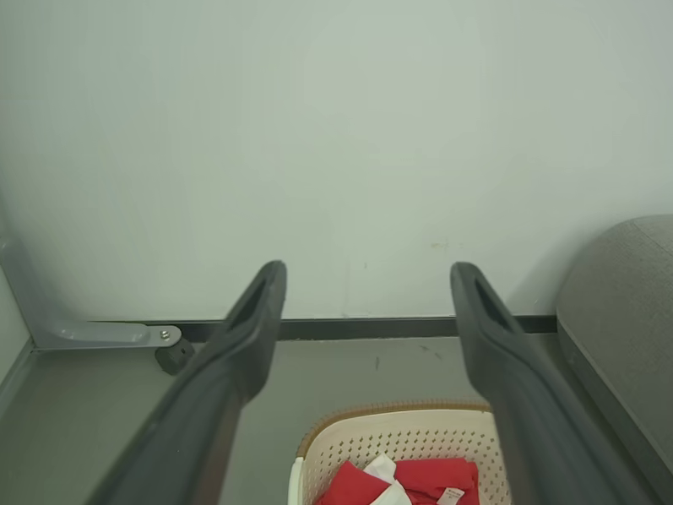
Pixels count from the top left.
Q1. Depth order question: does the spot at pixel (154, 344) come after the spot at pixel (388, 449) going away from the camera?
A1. yes

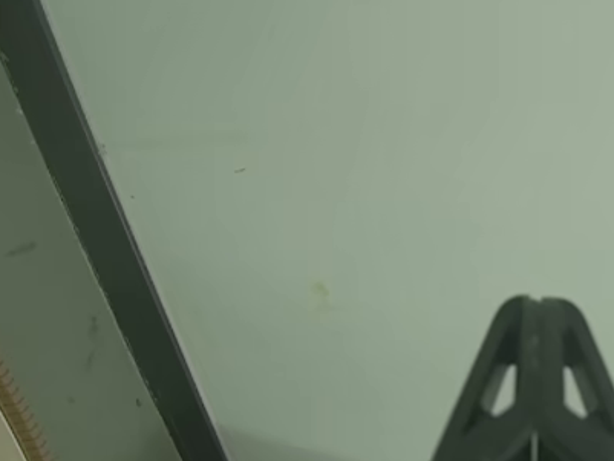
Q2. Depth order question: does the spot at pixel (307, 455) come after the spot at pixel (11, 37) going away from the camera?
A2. yes

